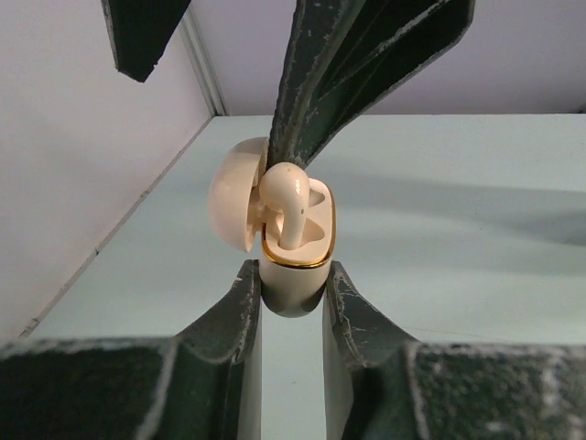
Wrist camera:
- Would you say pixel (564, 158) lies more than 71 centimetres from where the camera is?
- no
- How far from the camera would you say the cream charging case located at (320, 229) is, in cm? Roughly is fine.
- 12 centimetres, roughly.
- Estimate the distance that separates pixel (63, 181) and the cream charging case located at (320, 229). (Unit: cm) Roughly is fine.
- They're about 56 centimetres apart.
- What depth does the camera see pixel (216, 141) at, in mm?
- 774 millimetres, roughly.
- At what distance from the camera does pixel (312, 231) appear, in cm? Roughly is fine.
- It's roughly 12 centimetres from the lens.
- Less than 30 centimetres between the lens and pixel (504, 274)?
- no
